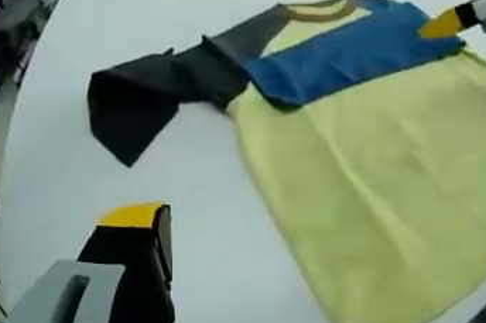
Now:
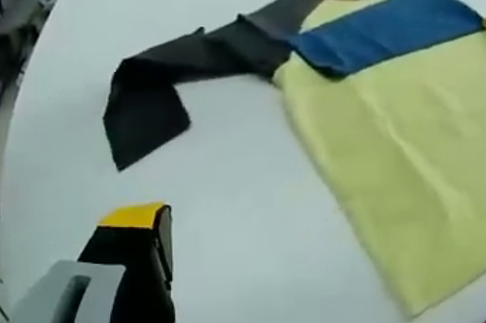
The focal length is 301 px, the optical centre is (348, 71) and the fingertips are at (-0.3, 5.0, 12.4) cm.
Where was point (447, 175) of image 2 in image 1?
[402, 214]
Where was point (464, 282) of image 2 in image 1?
out of view
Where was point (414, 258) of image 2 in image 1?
[363, 302]
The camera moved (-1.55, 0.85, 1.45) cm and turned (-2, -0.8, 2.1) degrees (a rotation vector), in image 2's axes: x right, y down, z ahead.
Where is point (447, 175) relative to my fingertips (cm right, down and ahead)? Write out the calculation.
Same point in image 1: (402, 214)
Lens distortion: too large to triangulate
Depth: about 24.3 cm
Right of the camera: about 8.6 cm
Down from the camera: about 9.1 cm
Offset = (right, down, depth) - fingertips = (8.6, 9.1, 24.3) - (-0.3, 5.0, 12.4) = (8.9, 4.1, 11.9) cm
Between the fingers? no
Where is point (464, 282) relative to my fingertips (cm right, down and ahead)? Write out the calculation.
Same point in image 1: out of view, so can't triangulate
Depth: about 17.1 cm
Right of the camera: about 8.6 cm
Down from the camera: about 15.8 cm
Offset = (right, down, depth) - fingertips = (8.6, 15.8, 17.1) - (-0.3, 5.0, 12.4) = (8.9, 10.8, 4.7) cm
Between the fingers? no
